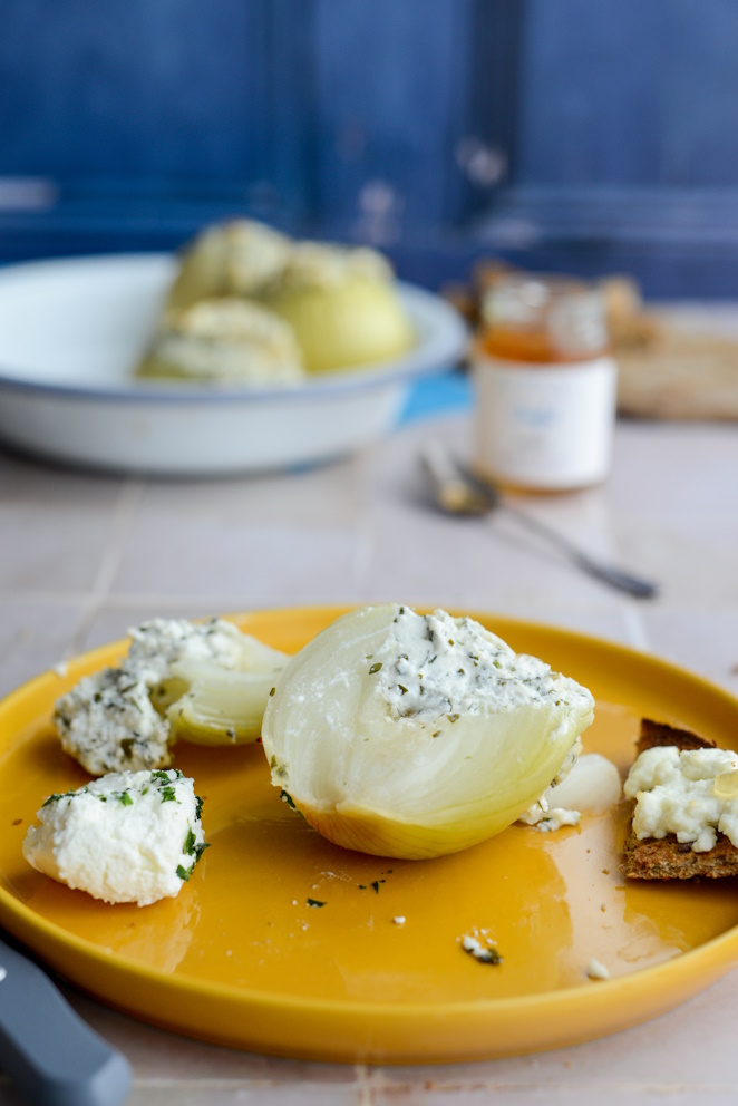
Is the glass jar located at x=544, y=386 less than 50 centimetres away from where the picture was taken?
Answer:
No.
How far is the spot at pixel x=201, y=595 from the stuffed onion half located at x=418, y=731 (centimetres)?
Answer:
22.0
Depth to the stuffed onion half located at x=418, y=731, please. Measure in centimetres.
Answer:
42.9
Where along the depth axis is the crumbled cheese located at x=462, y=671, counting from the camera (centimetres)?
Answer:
43.7
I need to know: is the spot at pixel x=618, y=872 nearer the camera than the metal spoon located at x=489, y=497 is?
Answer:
Yes.
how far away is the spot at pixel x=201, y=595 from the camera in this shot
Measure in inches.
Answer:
25.1
